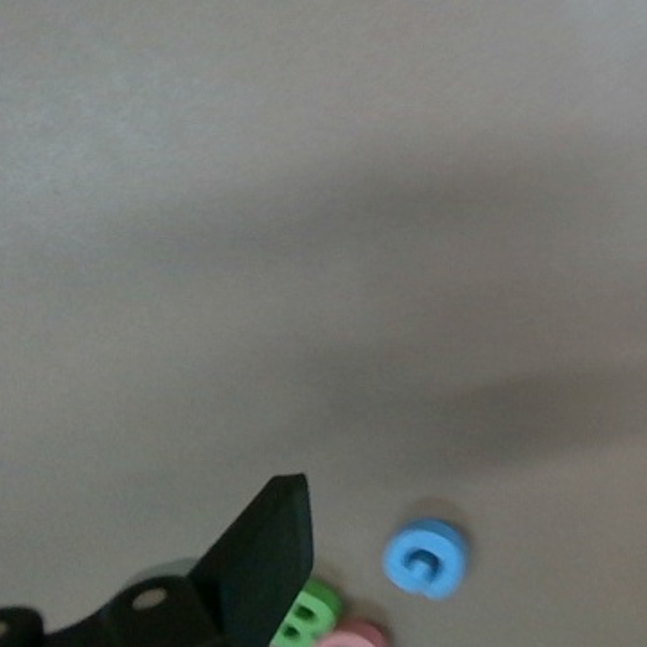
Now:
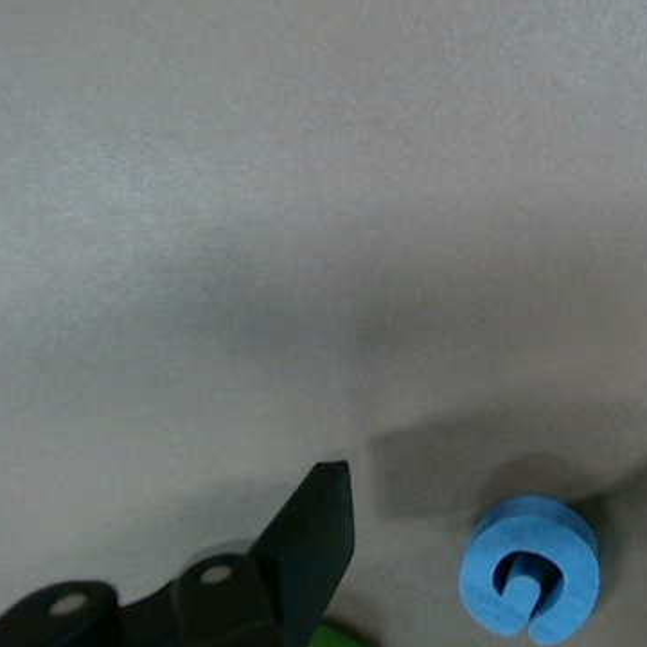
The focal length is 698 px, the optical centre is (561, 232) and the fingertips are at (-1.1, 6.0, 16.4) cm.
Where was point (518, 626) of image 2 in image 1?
[417, 587]
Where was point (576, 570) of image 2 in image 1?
[451, 562]
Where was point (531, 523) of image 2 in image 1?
[429, 537]
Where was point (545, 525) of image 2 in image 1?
[437, 539]
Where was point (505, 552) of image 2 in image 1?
[414, 550]
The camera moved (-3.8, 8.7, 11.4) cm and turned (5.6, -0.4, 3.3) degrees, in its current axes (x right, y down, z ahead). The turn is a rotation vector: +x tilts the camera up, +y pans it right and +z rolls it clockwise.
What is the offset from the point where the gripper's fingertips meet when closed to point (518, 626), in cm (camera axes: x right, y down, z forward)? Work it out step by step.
In image 1: (417, 587)
Lens distortion: small
With the camera's turn undone = (417, 587) rotated by (-5.6, 0.4, -3.3) degrees = (438, 685)
Disparity in x = 438 − 518 = -80 px
Pixels from centre = 438 − 561 = -123 px
Depth = (focal length × move right − pixels from centre × move ahead) ÷ disparity = (698 × (-3.8) − (-123) × 11.4) ÷ (-80) = (-2652.4 − (-1402.2)) ÷ (-80) = -1250.2 ÷ (-80) = 15.6 cm
Right of the camera = (x − centre x) × depth ÷ focal length = (518 − 561) × 15.6 ÷ 698 = -1.0 cm
Down from the camera = (y − centre y) × depth ÷ focal length = (626 − 232) × 15.6 ÷ 698 = 8.8 cm
Offset = (right, down, depth) − fingertips = (-1.0, 8.8, 15.6) − (-1.1, 6.0, 16.4) = (0.1, 2.8, -0.8) cm
If I closed now, would that point be between the fingertips? no
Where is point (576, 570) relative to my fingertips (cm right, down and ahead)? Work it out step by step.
In image 1: (451, 562)
Lens distortion: small
With the camera's turn undone = (451, 562) rotated by (-5.6, 0.4, -3.3) degrees = (472, 655)
Disparity in x = 472 − 576 = -104 px
Pixels from centre = 472 − 561 = -89 px
Depth = (focal length × move right − pixels from centre × move ahead) ÷ disparity = (698 × (-3.8) − (-89) × 11.4) ÷ (-104) = (-2652.4 − (-1014.6)) ÷ (-104) = -1637.8 ÷ (-104) = 15.7 cm
Right of the camera = (x − centre x) × depth ÷ focal length = (576 − 561) × 15.7 ÷ 698 = 0.3 cm
Down from the camera = (y − centre y) × depth ÷ focal length = (570 − 232) × 15.7 ÷ 698 = 7.6 cm
Offset = (right, down, depth) − fingertips = (0.3, 7.6, 15.7) − (-1.1, 6.0, 16.4) = (1.4, 1.6, -0.7) cm
If I closed now, would that point be between the fingertips? maybe
